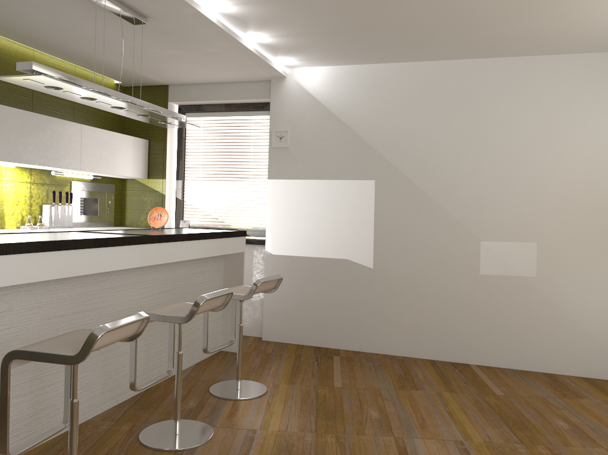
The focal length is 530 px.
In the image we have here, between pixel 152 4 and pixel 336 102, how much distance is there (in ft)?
6.93

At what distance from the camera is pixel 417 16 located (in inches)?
150

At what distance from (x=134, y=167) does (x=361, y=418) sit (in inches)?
144

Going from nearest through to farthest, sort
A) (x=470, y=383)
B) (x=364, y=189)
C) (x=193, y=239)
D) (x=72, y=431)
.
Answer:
(x=72, y=431), (x=193, y=239), (x=470, y=383), (x=364, y=189)

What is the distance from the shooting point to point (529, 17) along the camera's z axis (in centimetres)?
375

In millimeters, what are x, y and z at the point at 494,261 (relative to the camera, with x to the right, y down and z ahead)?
(1701, 307, 4733)

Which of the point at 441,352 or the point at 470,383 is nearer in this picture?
the point at 470,383

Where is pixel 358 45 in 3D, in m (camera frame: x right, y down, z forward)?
(0.46, -1.54, 4.50)

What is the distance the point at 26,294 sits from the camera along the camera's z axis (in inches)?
109

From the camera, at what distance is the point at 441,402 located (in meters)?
3.79

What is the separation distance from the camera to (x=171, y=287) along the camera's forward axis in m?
4.10

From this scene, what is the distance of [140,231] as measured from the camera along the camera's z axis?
409 cm

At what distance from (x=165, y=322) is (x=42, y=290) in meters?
1.29

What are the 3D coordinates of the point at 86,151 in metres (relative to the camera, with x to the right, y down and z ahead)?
(-2.04, -0.71, 4.97)

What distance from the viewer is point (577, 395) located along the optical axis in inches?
159

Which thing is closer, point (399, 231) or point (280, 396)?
point (280, 396)

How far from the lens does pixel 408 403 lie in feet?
12.3

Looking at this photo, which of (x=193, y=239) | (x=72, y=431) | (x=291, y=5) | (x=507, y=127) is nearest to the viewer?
(x=72, y=431)

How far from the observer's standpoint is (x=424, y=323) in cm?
493

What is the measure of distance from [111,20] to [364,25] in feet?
6.12

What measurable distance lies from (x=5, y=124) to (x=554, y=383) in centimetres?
482

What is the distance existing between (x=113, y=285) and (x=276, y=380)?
1.48 m

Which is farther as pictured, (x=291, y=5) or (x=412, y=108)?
(x=412, y=108)
